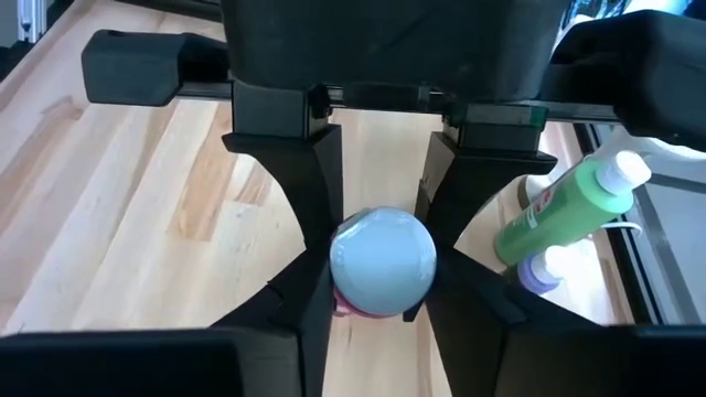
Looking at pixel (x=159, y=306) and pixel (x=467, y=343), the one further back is pixel (x=159, y=306).
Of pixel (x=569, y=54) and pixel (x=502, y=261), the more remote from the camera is pixel (x=502, y=261).
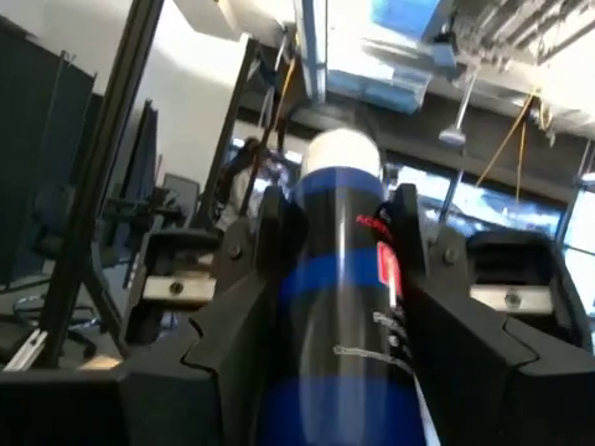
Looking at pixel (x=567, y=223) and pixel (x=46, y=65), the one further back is pixel (x=567, y=223).
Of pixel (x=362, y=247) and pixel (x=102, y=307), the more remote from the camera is pixel (x=102, y=307).
